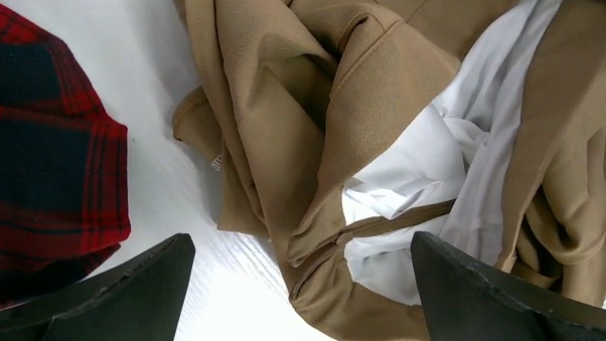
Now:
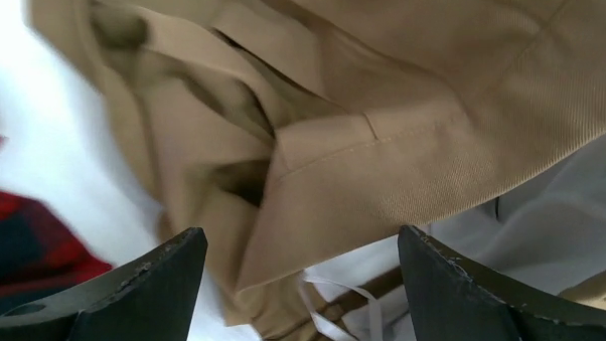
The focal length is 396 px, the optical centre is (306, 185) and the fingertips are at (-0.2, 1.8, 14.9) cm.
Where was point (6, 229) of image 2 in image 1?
[25, 55]
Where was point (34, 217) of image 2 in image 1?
[54, 54]
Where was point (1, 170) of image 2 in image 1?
out of view
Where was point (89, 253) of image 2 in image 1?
[103, 109]
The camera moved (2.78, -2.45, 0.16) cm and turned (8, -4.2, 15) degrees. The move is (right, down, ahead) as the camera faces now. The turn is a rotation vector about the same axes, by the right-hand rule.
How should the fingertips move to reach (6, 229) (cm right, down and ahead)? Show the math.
In image 1: (25, 55)
Lens distortion: small
With the camera's turn undone = (25, 55) rotated by (-8, 4.2, -15) degrees = (57, 185)
Shift in x = 57 - 6 = 51 px
Pixels from centre = 57 - 306 = -249 px
Depth = (focal length * move right - pixels from centre * move ahead) / shift = (396 * 2.78 - (-249) * 0.16) / 51 = (1100.88 - (-39.84)) / 51 = 1140.72 / 51 = 22.4 cm
Right of the camera ~ -17.3 cm
Down from the camera ~ 2.6 cm
From the fingertips = (right, down, depth) - fingertips = (-17.3, 2.6, 22.4) - (-0.2, 1.8, 14.9) = (-17.1, 0.8, 7.5) cm
Between the fingers? no
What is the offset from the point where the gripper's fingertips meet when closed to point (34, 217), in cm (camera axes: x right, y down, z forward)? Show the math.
In image 1: (54, 54)
Lens distortion: small
With the camera's turn undone = (54, 54) rotated by (-8, 4.2, -15) degrees = (82, 177)
Shift in x = 82 - 34 = 48 px
Pixels from centre = 82 - 306 = -224 px
Depth = (focal length * move right - pixels from centre * move ahead) / shift = (396 * 2.78 - (-224) * 0.16) / 48 = (1100.88 - (-35.84)) / 48 = 1136.72 / 48 = 23.7 cm
Right of the camera ~ -16.5 cm
Down from the camera ~ 2.0 cm
From the fingertips = (right, down, depth) - fingertips = (-16.5, 2.0, 23.7) - (-0.2, 1.8, 14.9) = (-16.3, 0.2, 8.8) cm
Between the fingers? no
